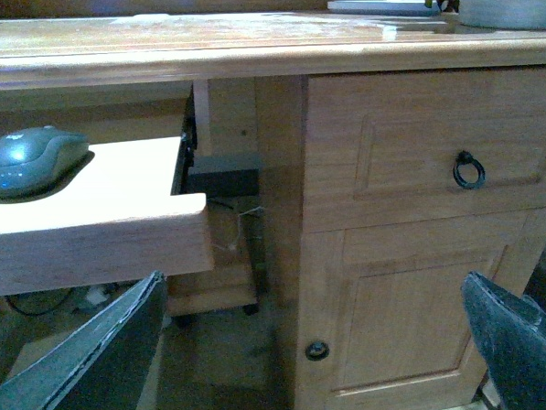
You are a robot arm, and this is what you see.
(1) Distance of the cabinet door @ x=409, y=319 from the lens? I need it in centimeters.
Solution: 59.8 centimeters
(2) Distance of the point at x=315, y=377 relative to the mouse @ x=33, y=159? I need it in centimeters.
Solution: 56.0 centimeters
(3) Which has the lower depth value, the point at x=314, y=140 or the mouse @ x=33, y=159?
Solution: the mouse @ x=33, y=159
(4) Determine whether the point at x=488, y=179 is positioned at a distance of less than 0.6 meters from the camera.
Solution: yes
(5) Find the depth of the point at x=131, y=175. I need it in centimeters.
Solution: 29.1 centimeters
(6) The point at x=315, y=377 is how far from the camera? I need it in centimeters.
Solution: 63.8 centimeters
